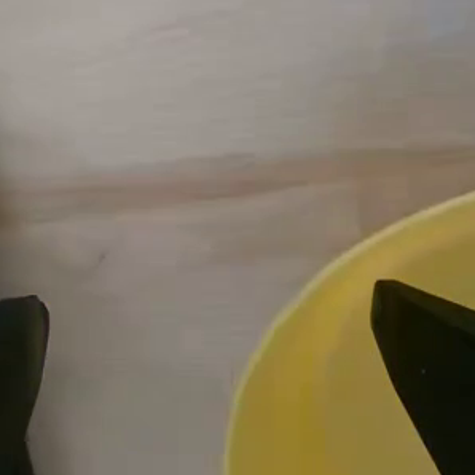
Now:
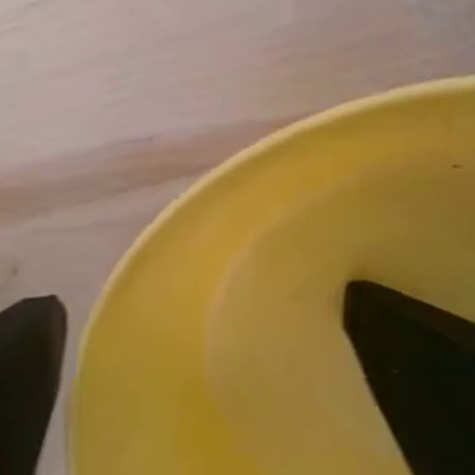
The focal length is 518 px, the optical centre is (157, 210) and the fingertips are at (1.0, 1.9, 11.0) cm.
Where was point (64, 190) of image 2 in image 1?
[158, 191]
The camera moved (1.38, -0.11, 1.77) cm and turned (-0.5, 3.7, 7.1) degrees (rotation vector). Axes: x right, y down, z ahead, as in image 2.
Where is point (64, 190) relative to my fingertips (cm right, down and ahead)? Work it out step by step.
Match in image 1: (158, 191)
Lens distortion: small
With the camera's turn undone = (158, 191) rotated by (0.5, -3.7, -7.1) degrees = (122, 189)
Disparity in x = 122 - 64 = 58 px
Pixels from centre = 122 - 157 = -35 px
Depth = (focal length × move right - pixels from centre × move ahead) / disparity = (518 × 1.38 - (-35) × 1.77) / 58 = (714.84 - (-61.95)) / 58 = 776.79 / 58 = 13.4 cm
Right of the camera = (x - centre x) × depth / focal length = (64 - 157) × 13.4 / 518 = -2.4 cm
Down from the camera = (y - centre y) × depth / focal length = (190 - 210) × 13.4 / 518 = -0.5 cm
Offset = (right, down, depth) - fingertips = (-2.4, -0.5, 13.4) - (1.0, 1.9, 11.0) = (-3.4, -2.4, 2.4) cm
Is that point where the fingertips would close? no
